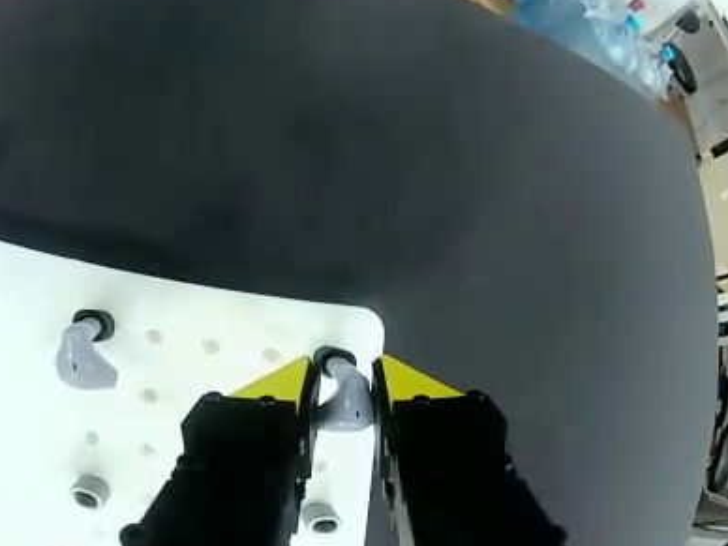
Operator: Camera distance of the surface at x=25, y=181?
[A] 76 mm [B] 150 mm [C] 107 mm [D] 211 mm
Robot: [C] 107 mm
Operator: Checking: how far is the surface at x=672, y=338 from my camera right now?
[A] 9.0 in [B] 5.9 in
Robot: [A] 9.0 in
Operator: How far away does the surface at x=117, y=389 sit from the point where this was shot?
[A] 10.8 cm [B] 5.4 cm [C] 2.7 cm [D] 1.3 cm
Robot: [A] 10.8 cm
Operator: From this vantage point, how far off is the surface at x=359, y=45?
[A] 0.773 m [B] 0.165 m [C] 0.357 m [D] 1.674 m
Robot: [B] 0.165 m
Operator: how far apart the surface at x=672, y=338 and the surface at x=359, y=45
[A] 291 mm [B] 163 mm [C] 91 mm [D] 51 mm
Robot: [A] 291 mm
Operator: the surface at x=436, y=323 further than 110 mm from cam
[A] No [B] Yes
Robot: [B] Yes
